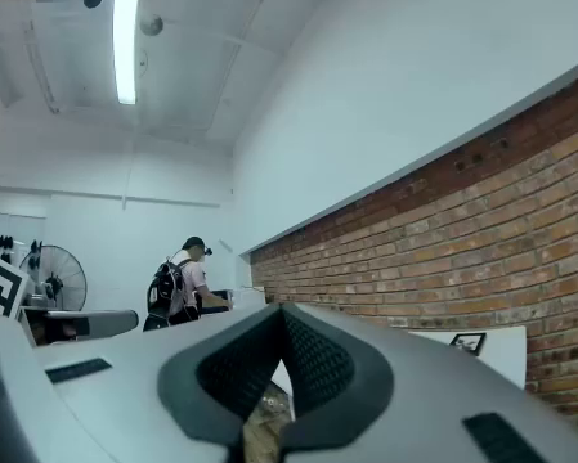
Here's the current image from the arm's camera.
range to the spot at pixel x=292, y=221 - 136 centimetres
depth to the spot at pixel x=213, y=52 - 135 centimetres
depth of the spot at pixel x=318, y=91 - 108 centimetres
the spot at pixel x=292, y=221 distance from the spot at pixel x=318, y=91 - 91 centimetres
the spot at pixel x=447, y=246 distance to camera - 64 centimetres
depth difference (the spot at pixel x=227, y=205 farther than the spot at pixel x=416, y=67) - 210 centimetres
